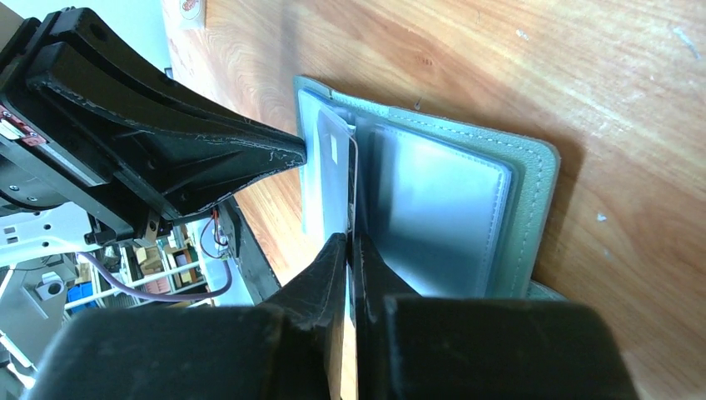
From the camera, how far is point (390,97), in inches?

about 5.6 inches

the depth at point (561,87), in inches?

about 3.4 inches

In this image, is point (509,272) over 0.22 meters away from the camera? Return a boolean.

false

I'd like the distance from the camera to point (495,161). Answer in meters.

about 0.099 meters

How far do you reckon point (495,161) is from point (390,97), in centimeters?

about 5.8 centimeters

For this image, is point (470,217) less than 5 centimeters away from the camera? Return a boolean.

false

